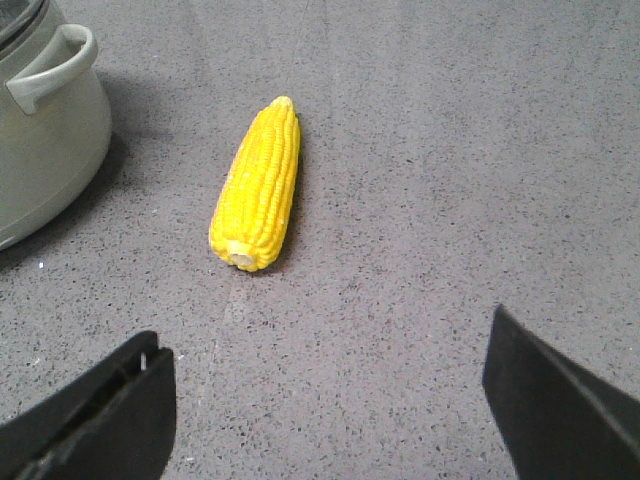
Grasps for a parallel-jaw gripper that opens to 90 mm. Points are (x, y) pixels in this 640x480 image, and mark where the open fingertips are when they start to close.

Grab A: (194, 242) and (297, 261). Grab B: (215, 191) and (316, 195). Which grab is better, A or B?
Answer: B

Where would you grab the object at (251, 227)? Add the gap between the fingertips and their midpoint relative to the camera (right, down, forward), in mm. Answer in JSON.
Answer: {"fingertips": [[226, 176], [313, 179]], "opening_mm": 70, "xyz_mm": [-38, -40, 390]}

